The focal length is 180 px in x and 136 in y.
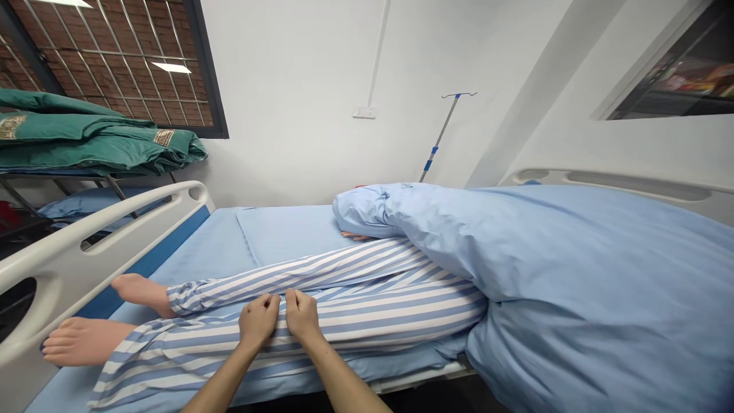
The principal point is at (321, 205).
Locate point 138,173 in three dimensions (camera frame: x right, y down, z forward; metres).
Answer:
(-1.040, -0.240, 1.011)

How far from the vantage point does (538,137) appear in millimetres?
1148

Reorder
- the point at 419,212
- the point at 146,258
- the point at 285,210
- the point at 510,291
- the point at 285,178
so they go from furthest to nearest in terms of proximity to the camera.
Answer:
the point at 285,178 > the point at 285,210 > the point at 146,258 > the point at 419,212 > the point at 510,291

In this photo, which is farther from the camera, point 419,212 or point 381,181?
point 381,181

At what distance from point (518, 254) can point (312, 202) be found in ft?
4.430

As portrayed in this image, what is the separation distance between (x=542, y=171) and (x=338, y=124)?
1.410 m

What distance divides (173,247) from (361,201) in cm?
75.6

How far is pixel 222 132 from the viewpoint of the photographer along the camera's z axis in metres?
1.257

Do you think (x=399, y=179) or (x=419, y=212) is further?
(x=399, y=179)

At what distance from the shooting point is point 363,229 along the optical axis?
0.740m

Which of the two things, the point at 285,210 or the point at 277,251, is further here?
the point at 285,210

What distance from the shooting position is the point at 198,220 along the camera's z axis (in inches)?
34.17

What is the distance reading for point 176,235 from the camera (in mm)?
693

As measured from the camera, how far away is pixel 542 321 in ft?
0.890

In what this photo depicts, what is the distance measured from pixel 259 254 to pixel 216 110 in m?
1.271

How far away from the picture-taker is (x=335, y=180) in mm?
1411

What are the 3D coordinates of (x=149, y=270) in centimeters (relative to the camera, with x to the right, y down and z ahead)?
(-54.2, 27.1, 55.9)

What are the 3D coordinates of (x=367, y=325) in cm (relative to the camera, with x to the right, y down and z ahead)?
(9.3, 31.7, 35.9)

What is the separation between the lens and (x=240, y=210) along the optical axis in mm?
1015

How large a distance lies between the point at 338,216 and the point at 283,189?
32.18 inches

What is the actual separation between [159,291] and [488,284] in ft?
2.356

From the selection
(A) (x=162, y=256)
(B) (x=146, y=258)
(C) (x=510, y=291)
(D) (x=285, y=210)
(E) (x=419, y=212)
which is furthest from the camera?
(D) (x=285, y=210)

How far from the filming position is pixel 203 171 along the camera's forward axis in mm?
1442
